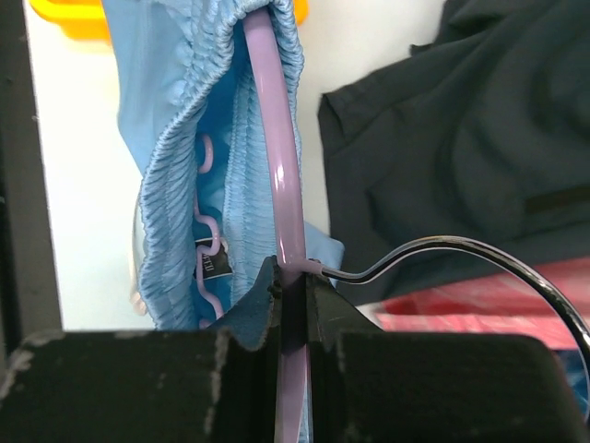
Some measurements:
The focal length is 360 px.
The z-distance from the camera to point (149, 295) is 0.183 m.
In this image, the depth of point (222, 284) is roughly 0.211 m.
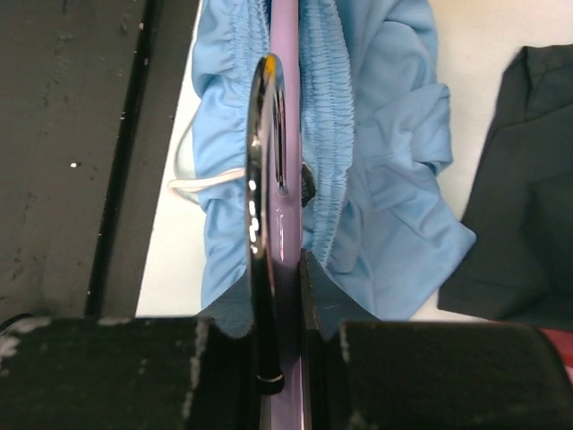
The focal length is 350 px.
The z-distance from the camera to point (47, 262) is 0.297 m.
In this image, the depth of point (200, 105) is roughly 0.288 m.
